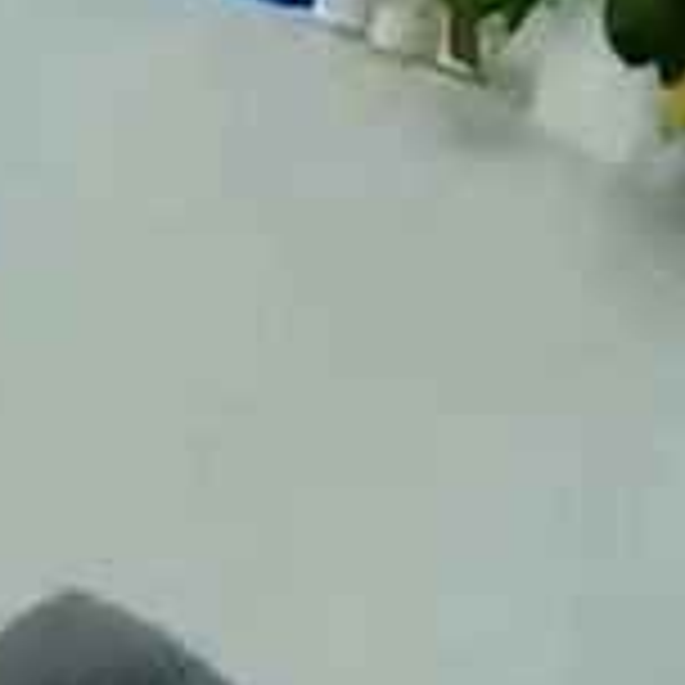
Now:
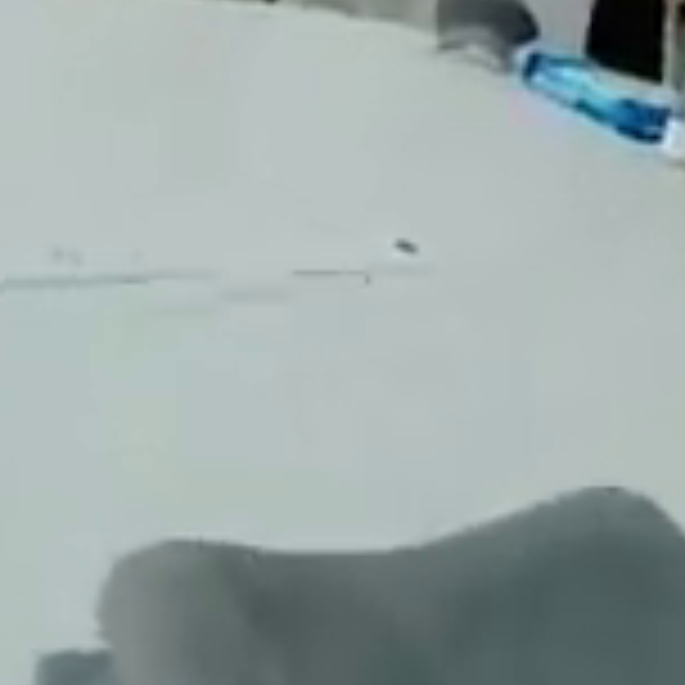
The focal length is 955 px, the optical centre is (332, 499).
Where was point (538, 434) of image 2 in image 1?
out of view
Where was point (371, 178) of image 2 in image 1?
out of view
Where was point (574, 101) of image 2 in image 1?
out of view
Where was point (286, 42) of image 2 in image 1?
out of view
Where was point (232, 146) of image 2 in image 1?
out of view
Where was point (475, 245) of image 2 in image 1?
out of view
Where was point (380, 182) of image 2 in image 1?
out of view
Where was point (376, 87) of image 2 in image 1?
out of view
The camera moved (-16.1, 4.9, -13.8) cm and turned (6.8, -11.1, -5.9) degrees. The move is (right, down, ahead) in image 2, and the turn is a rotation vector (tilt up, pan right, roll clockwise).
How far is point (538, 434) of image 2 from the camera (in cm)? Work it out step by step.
In image 1: out of view, so can't triangulate
Depth by eye ≈ 33.5 cm
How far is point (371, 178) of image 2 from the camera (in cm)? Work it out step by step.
In image 1: out of view, so can't triangulate
Depth by eye ≈ 51.5 cm
